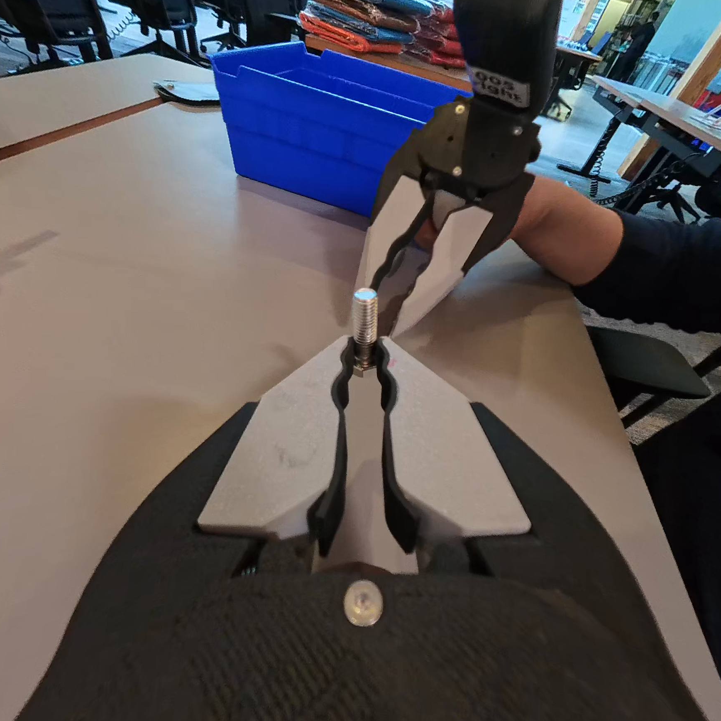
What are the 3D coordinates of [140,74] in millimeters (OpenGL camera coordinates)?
(-366, 477, -581)

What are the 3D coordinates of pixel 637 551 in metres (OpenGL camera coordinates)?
(0.155, -0.107, -0.181)

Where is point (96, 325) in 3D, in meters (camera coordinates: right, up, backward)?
(-0.172, 0.022, -0.223)

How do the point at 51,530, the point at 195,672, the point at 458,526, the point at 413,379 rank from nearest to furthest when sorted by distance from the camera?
the point at 195,672 → the point at 458,526 → the point at 413,379 → the point at 51,530

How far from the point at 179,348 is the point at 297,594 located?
0.21m

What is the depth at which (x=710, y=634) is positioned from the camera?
0.21 m

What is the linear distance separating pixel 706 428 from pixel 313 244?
391mm

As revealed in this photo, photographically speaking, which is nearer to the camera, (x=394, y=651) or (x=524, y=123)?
(x=394, y=651)

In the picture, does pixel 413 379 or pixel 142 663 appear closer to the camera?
pixel 142 663

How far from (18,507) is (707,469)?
44.3 centimetres

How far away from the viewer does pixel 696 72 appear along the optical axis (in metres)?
2.96

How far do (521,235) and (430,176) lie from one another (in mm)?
139

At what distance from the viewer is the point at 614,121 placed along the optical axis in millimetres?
2748

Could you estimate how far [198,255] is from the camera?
0.949 ft

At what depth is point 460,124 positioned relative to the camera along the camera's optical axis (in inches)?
8.70

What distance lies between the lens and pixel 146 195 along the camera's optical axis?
337 millimetres

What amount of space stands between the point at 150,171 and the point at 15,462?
332mm

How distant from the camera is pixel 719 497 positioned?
0.24m

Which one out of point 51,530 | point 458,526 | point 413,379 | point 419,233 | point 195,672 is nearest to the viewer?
point 195,672

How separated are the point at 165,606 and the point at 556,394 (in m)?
0.27

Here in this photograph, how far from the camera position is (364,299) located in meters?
0.13

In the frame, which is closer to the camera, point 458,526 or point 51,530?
point 458,526

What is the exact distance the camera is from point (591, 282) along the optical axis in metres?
0.34
